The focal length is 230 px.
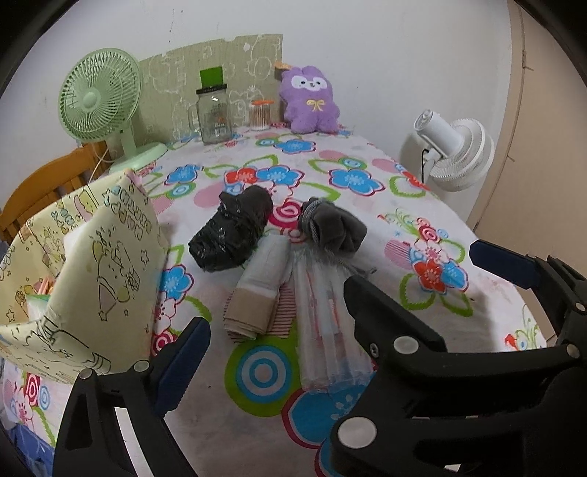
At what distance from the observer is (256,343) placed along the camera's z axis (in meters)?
0.148

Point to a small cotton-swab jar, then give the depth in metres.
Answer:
(260, 115), 0.483 metres

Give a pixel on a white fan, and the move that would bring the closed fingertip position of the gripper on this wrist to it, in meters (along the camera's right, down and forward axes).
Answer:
(451,150), offset (0.489, -0.368, 0.398)

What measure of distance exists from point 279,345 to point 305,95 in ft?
1.734

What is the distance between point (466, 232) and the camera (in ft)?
0.764

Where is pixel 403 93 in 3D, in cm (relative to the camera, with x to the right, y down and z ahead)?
(36.2, -55.0, 55.0)

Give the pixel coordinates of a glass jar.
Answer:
[215,113]

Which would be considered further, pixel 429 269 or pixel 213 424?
pixel 429 269

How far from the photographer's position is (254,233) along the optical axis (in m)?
0.206

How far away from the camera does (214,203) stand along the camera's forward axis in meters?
0.269

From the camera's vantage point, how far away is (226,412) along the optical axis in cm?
11.3

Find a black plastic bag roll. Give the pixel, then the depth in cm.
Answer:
(229, 235), 18.5 cm

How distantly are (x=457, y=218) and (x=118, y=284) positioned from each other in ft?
1.224

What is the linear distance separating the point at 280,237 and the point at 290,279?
0.130 feet

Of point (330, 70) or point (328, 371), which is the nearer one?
point (328, 371)

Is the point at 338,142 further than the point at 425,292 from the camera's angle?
Yes

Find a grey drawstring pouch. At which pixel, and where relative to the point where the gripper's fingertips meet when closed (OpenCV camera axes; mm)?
(330,226), offset (27, -58, 42)

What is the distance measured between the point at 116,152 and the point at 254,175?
56.2 centimetres

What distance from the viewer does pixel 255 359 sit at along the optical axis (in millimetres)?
140

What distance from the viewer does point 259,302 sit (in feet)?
0.521

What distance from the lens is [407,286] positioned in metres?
0.180

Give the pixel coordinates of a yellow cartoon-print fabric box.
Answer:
(84,271)

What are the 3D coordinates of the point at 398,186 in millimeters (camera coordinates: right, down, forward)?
(153, -104, 302)
